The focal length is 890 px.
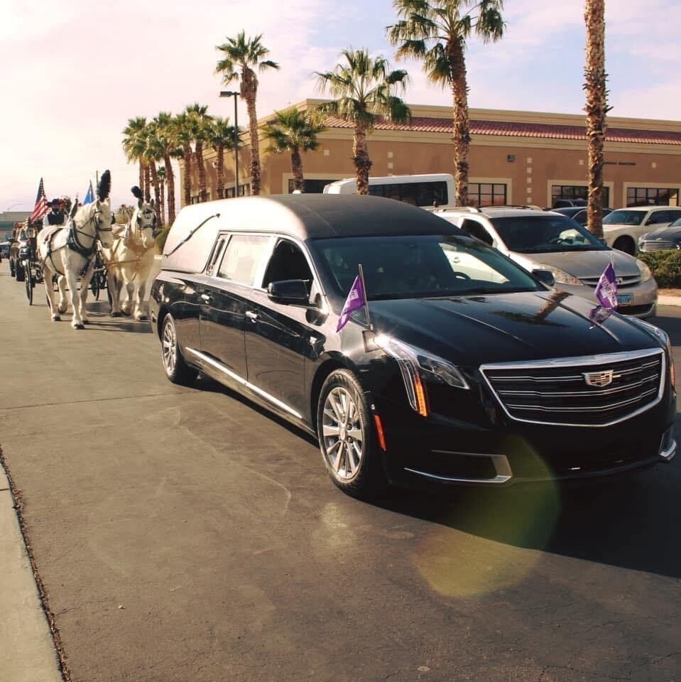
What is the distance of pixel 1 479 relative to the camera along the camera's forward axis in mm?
6113

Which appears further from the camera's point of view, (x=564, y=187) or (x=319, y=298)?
(x=564, y=187)

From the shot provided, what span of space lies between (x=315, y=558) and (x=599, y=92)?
66.5ft

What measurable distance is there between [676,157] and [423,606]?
2338 inches

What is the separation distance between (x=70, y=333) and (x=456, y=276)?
9692 millimetres

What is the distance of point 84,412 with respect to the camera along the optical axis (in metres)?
8.35

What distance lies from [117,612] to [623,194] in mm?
56692

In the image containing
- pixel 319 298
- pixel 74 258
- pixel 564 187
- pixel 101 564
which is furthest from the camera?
pixel 564 187

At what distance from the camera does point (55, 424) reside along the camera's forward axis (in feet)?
25.8

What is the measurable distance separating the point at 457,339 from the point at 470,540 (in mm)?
1155

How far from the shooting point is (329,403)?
5820 millimetres

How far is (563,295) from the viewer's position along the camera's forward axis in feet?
21.1

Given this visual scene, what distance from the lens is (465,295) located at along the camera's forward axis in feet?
20.5

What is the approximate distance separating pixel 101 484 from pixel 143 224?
37.0 ft

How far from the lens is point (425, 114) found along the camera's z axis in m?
55.6

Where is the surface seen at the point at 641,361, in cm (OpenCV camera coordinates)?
(178, 12, 523)

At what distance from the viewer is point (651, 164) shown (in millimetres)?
56938

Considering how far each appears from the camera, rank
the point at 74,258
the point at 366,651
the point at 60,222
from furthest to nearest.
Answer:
the point at 60,222 → the point at 74,258 → the point at 366,651

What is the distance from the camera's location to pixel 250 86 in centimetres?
4703

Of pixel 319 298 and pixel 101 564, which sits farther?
pixel 319 298

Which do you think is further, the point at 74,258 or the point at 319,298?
the point at 74,258

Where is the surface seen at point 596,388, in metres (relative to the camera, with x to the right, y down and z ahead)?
(1.44, 0.27, 4.99)

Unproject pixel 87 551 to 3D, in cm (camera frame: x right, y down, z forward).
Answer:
(-137, 114, 479)
